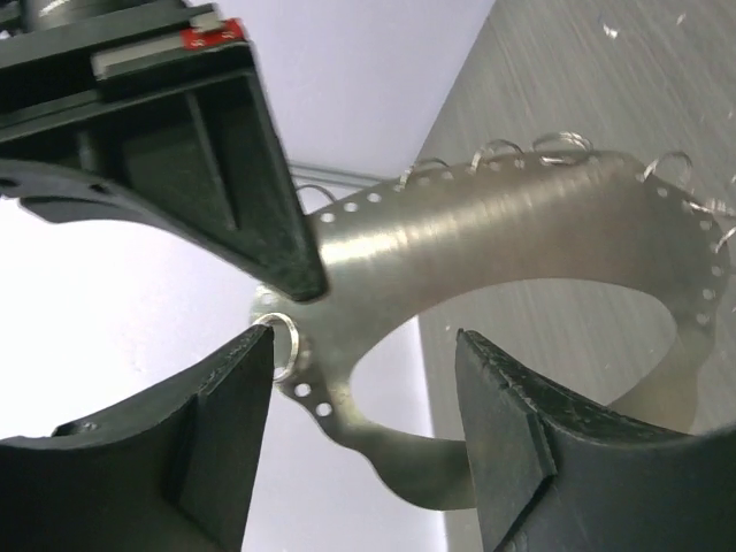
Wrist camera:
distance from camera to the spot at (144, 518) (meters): 0.06
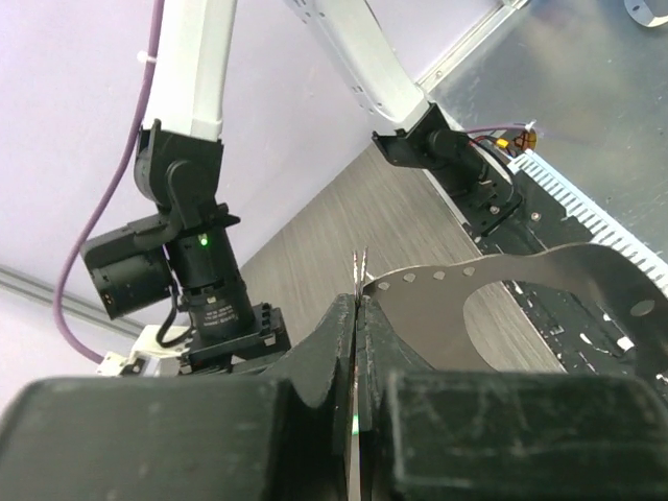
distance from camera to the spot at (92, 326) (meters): 0.99
